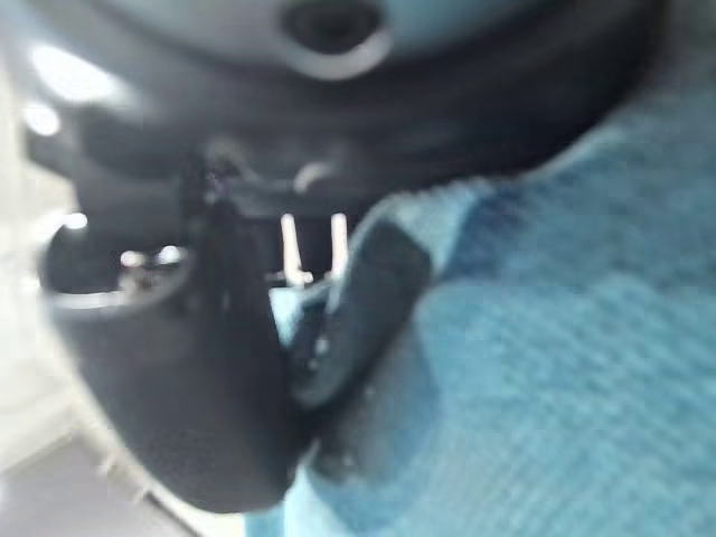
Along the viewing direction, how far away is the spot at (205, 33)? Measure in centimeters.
4.3 centimeters

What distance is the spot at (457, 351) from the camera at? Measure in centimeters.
7.5 centimeters

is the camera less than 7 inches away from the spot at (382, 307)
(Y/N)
Y

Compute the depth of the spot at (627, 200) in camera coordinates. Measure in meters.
0.061 meters

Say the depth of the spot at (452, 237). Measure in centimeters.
7.4 centimeters

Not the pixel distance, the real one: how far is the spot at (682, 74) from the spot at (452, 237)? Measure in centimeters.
4.3 centimeters

